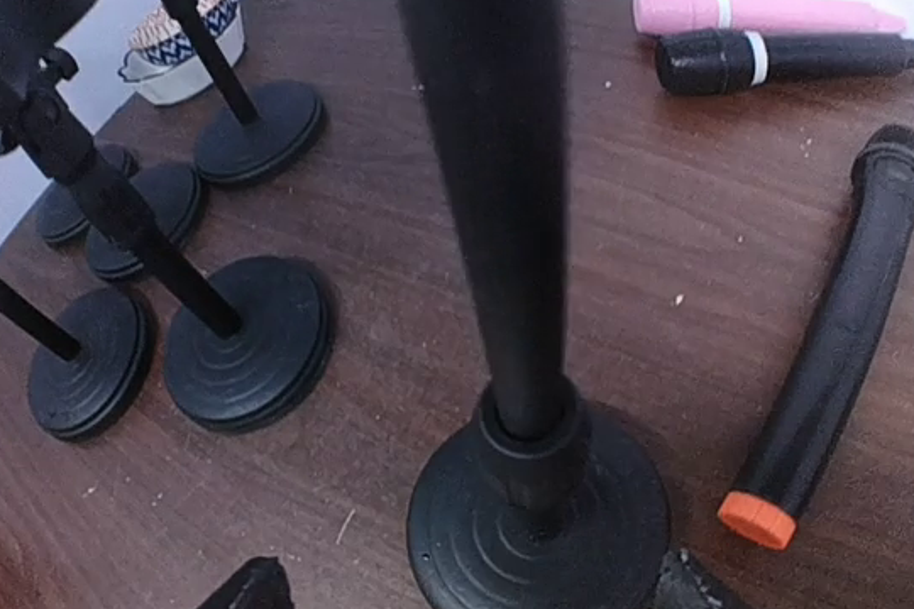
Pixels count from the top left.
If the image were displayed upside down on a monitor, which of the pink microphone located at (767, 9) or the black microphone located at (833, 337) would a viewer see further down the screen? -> the pink microphone
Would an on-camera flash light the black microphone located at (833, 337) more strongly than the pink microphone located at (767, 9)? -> yes
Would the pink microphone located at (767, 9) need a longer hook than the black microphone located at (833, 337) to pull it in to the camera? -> yes
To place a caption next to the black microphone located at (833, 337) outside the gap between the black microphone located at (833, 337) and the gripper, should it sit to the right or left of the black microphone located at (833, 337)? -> right
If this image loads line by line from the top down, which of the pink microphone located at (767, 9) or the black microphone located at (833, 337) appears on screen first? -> the pink microphone
